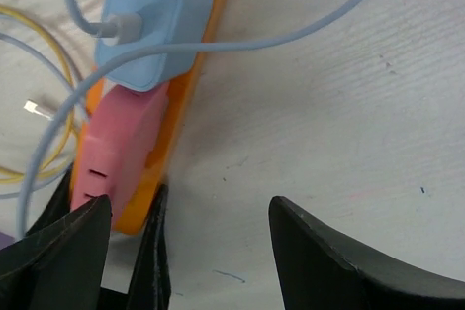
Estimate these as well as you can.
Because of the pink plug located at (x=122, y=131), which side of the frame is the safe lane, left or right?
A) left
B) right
B

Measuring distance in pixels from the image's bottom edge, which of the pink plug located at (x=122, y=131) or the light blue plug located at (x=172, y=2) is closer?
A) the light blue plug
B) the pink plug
B

